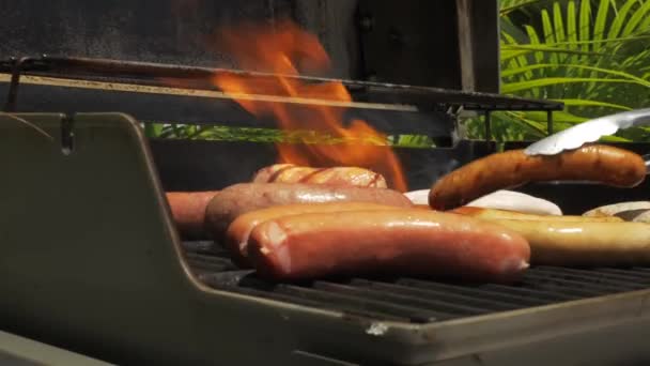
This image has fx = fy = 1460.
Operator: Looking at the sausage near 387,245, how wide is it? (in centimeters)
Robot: 2.9 centimetres
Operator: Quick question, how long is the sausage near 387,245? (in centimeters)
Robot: 13.0 centimetres
